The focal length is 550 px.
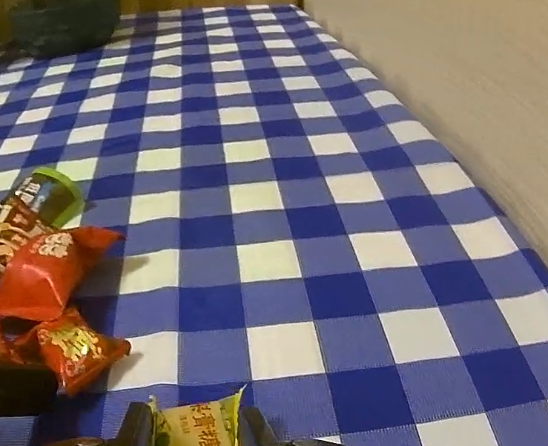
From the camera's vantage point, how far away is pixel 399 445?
0.176 meters

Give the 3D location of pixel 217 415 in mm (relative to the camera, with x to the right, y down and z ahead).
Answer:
(-14, 51, 139)

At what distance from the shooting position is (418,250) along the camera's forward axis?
0.872 feet

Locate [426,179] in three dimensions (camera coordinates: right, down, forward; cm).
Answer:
(9.0, -2.6, 31.6)

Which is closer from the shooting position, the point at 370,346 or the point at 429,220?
the point at 370,346

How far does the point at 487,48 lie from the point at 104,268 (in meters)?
0.241

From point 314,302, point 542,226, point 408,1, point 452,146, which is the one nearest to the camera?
point 314,302

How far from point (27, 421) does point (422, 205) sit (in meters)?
0.223

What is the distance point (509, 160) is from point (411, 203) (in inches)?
2.45

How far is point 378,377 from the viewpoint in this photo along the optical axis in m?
0.202

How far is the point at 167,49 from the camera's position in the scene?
54.0 centimetres

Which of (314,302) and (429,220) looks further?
(429,220)

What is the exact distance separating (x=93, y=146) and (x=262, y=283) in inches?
7.52

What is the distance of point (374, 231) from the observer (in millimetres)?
279

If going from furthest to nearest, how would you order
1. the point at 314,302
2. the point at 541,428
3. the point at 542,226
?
the point at 542,226 > the point at 314,302 > the point at 541,428

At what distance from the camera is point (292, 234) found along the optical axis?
278 mm

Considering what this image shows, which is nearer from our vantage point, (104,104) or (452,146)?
(452,146)

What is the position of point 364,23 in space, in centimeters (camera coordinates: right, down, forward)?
(8.7, -18.5, 48.9)

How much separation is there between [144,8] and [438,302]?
576 millimetres

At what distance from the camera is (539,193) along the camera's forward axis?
26.1 cm

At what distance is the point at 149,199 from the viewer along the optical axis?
0.310 m

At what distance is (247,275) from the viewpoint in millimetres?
252

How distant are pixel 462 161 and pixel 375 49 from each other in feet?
0.573
